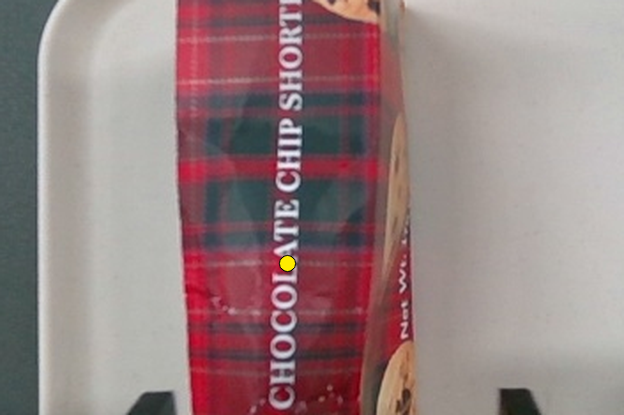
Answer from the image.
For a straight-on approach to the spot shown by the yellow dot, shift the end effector 0.5 centimeters to the left and 4.3 centimeters up.
